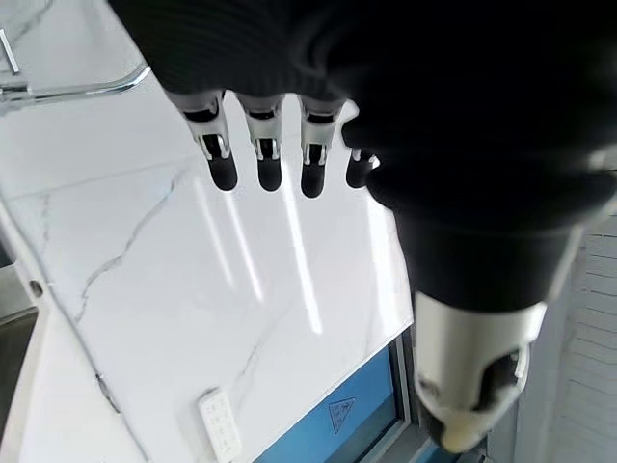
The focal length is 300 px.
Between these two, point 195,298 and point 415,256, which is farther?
point 195,298

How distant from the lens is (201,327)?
735mm

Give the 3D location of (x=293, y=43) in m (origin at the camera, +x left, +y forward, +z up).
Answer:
(0.004, 0.062, 0.043)

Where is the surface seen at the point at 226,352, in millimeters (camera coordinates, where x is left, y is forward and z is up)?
(230, 787, -267)

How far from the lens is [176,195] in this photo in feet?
2.137

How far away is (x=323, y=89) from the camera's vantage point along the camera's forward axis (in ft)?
0.249

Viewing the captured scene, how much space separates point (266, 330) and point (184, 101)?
794mm

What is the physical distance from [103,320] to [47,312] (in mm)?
176

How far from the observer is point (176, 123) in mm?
628

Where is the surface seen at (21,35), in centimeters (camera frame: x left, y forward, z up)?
(47.0, 47.0, 34.7)

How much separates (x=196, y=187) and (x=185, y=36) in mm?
656

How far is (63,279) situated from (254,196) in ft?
1.367

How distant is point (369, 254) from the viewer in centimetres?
106.7

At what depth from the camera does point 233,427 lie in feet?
2.671

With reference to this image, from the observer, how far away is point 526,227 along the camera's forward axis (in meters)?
0.053

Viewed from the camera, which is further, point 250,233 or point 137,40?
point 250,233

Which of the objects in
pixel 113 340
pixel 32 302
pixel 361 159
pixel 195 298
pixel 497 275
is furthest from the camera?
pixel 195 298

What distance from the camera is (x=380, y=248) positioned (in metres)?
1.096

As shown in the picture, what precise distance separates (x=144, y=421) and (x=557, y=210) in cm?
86.1

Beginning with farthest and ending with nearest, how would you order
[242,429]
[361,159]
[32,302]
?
1. [242,429]
2. [32,302]
3. [361,159]

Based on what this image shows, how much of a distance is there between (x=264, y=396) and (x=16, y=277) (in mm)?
678

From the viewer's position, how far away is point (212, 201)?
70.1cm

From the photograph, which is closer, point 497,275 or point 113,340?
point 497,275
